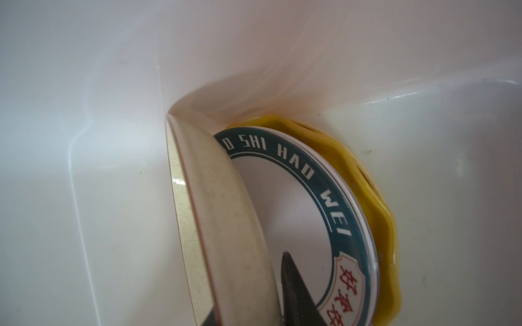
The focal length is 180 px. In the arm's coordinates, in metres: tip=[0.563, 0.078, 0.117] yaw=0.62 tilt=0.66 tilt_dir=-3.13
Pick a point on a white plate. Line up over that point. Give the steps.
White plate: at (296, 203)
Where the gripper would land: (298, 226)
Offset right in the image ≈ -0.001 m
Offset up in the image ≈ 0.017 m
Image right, in the arm's axes = (cos(yaw), sin(yaw)) = (cos(0.62), sin(0.62)) = (0.814, 0.581)
Image up, in the arm's axes = (-sin(yaw), cos(yaw)) = (-0.581, 0.814)
Move = offset right × image right + offset up × image up = -0.001 × (0.814, 0.581) + 0.017 × (-0.581, 0.814) = (-0.011, 0.013) m
New position = tip + move = (0.563, 0.078) + (-0.011, 0.013) = (0.552, 0.091) m
Distance to move = √((-0.011)² + 0.013²) = 0.017 m
Already lined up (within 0.02 m)? 0.017 < 0.02, so yes
